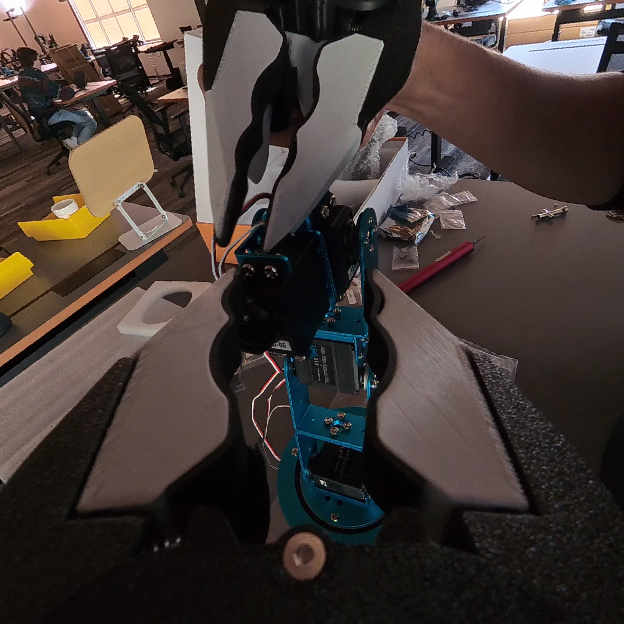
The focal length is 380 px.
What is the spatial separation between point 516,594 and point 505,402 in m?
0.039

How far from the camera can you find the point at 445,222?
653 millimetres

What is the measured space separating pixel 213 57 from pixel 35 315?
1348 millimetres

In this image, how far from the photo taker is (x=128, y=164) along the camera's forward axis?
1324mm

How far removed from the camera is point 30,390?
1.823 ft

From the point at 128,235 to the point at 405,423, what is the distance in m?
1.602

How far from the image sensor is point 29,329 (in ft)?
3.802

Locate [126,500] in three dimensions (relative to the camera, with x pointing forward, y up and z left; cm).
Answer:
(6.2, -3.1, 3.0)

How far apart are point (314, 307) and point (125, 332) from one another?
0.516 metres

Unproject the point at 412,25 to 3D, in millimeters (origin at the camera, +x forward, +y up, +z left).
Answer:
(160, 120, -42)

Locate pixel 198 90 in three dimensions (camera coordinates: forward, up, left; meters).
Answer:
(0.482, 0.282, 0.144)

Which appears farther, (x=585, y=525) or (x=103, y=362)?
(x=103, y=362)

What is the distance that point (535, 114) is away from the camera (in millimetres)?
274

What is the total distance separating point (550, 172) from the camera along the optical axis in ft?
0.970

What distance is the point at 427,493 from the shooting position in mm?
65

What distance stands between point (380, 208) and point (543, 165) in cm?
37.3

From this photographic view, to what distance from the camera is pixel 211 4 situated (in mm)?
165

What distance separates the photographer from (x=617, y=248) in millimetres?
531

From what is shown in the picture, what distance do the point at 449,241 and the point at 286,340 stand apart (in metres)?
0.527
